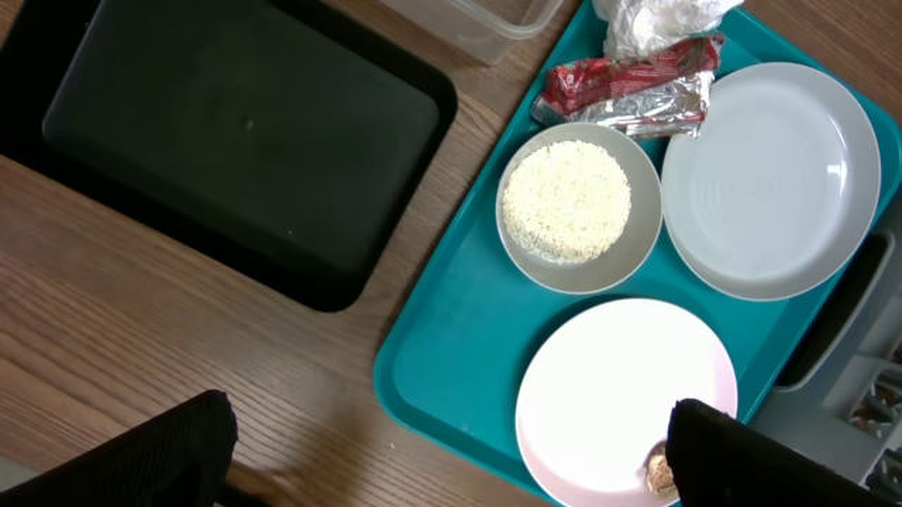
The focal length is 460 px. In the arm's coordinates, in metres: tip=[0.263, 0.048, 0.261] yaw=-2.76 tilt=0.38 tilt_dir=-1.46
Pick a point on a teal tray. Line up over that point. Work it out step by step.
Teal tray: at (477, 321)
Where the gripper would land: (414, 266)
Error right in the picture ~ 0.050 m
Error up in the picture ~ -0.046 m
Picture right, in the arm's axes = (cos(yaw), sin(yaw)) = (cos(-2.76), sin(-2.76)) = (-0.928, -0.372)
Picture up, in the arm's axes = (-sin(yaw), cos(yaw)) = (0.372, -0.928)
Move = error right * picture right + error up * picture up = 0.050 * (-0.928, -0.372) + (-0.046) * (0.372, -0.928) = (-0.064, 0.024) m
Target = tip + move = (0.263, 0.048) + (-0.064, 0.024) = (0.199, 0.072) m
Distance to move = sqrt((-0.064)**2 + 0.024**2) = 0.068 m
Already lined up (within 0.02 m)? 0.068 >= 0.02, so no
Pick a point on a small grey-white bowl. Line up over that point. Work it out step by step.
Small grey-white bowl: at (589, 276)
Where the gripper would land: (414, 266)
Error right in the picture ~ 0.134 m
Error up in the picture ~ -0.006 m
Picture right, in the arm's axes = (cos(yaw), sin(yaw)) = (cos(-2.76), sin(-2.76)) = (-0.928, -0.372)
Picture up, in the arm's axes = (-sin(yaw), cos(yaw)) = (0.372, -0.928)
Move = error right * picture right + error up * picture up = 0.134 * (-0.928, -0.372) + (-0.006) * (0.372, -0.928) = (-0.127, -0.044) m
Target = tip + move = (0.263, 0.048) + (-0.127, -0.044) = (0.136, 0.004) m
Distance to move = sqrt((-0.127)**2 + (-0.044)**2) = 0.134 m
Already lined up (within 0.02 m)? 0.134 >= 0.02, so no
